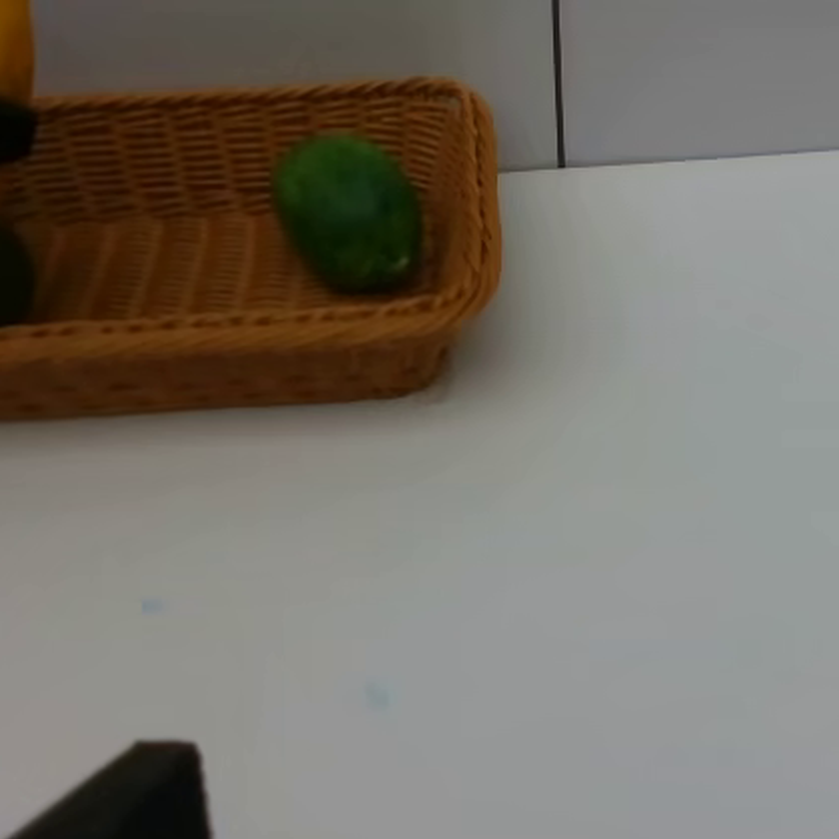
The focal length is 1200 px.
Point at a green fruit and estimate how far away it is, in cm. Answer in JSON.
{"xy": [346, 200], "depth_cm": 55.8}
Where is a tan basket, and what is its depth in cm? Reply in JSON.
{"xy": [130, 240], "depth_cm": 62.2}
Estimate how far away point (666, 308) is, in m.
0.593
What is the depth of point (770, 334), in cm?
57.6
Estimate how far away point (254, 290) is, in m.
0.596
